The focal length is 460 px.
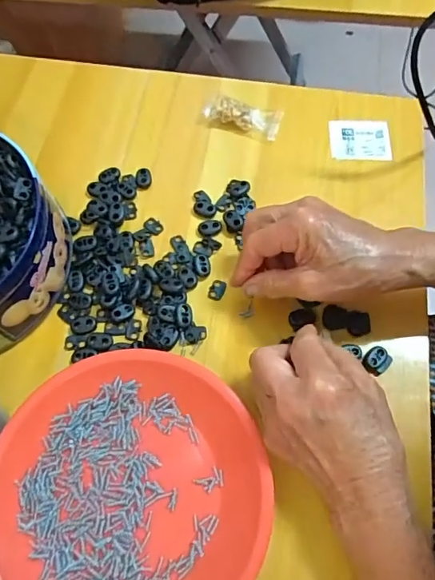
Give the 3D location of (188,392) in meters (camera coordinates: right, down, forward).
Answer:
(-0.022, 0.079, 0.357)

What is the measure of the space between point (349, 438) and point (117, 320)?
0.20 m

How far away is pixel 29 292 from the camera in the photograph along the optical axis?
0.36 m

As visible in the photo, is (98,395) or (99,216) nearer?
(98,395)

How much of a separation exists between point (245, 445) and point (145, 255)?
0.18m

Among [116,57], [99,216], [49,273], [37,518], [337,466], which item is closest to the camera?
[337,466]

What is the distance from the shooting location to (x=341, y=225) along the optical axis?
12.83 inches

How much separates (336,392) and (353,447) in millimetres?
34

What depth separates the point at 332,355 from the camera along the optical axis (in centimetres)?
33.0

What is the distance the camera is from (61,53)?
111.1 cm

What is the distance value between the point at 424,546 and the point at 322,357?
121mm

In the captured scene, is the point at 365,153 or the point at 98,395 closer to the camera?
the point at 98,395

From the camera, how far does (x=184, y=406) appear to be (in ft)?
1.18

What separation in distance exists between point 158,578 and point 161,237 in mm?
268

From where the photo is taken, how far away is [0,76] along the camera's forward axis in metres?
0.55

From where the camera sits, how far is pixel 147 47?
114.3cm

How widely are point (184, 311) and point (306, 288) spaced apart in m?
0.11

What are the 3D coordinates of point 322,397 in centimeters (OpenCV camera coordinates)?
(6.4, 6.5, 28.3)

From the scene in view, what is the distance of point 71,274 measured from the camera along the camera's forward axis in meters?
0.41

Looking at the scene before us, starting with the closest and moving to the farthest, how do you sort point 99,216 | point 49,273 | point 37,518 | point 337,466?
point 337,466, point 37,518, point 49,273, point 99,216

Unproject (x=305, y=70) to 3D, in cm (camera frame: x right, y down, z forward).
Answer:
(21.0, -52.6, 111.3)

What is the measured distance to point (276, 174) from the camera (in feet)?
1.51
